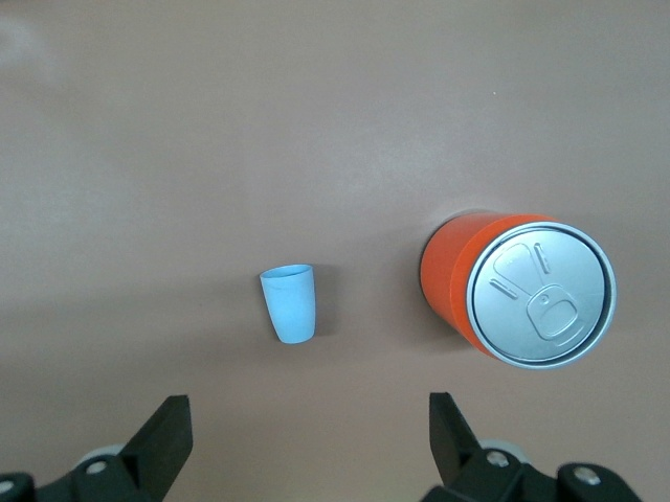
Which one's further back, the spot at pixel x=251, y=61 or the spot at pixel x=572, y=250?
The spot at pixel x=251, y=61
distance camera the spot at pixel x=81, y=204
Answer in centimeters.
About 63.1 cm
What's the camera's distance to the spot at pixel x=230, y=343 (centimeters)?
About 65.5 cm
